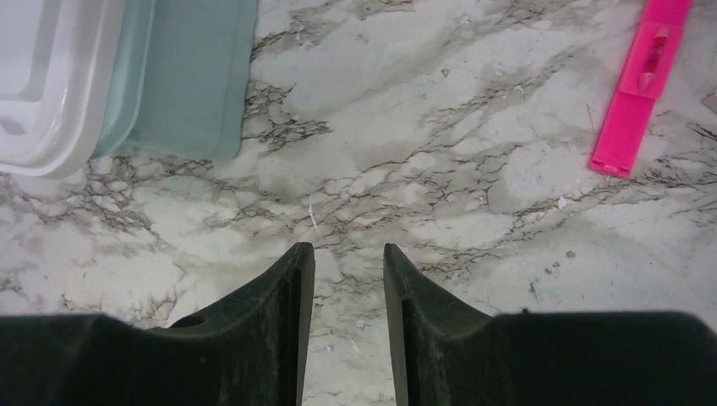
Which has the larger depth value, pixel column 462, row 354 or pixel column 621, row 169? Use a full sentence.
Looking at pixel column 462, row 354 and pixel column 621, row 169, the one further back is pixel column 621, row 169.

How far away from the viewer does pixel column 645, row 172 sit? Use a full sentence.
From the viewpoint of this photo, pixel column 645, row 172 is 9.8 in away.

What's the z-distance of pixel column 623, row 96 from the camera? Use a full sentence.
In camera coordinates, pixel column 623, row 96 has a depth of 9.8 in.

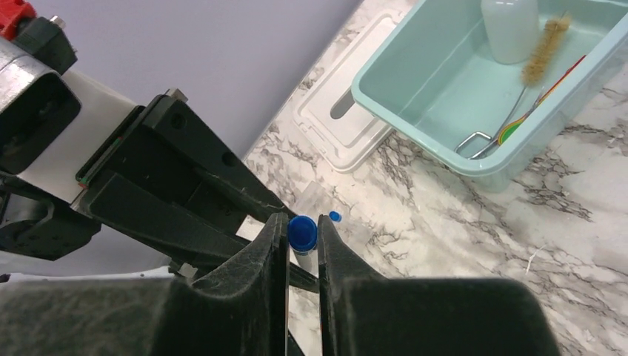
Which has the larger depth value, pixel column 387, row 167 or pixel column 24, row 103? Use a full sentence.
Looking at pixel column 387, row 167 and pixel column 24, row 103, the one further back is pixel column 387, row 167.

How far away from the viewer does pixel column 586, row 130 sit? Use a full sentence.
From the viewpoint of this photo, pixel column 586, row 130 is 14.7 in away.

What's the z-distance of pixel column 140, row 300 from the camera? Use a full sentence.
In camera coordinates, pixel column 140, row 300 has a depth of 1.3 in.

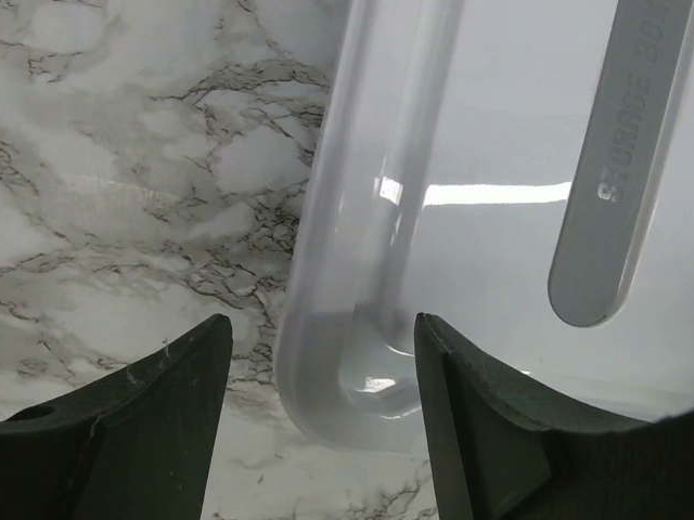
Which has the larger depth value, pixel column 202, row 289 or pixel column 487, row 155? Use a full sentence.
Looking at pixel column 202, row 289 and pixel column 487, row 155, the one further back is pixel column 202, row 289.

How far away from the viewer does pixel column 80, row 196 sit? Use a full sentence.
From the viewpoint of this photo, pixel column 80, row 196 is 10.5 in away.

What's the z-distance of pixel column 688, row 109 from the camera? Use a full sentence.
In camera coordinates, pixel column 688, row 109 has a depth of 7.1 in.

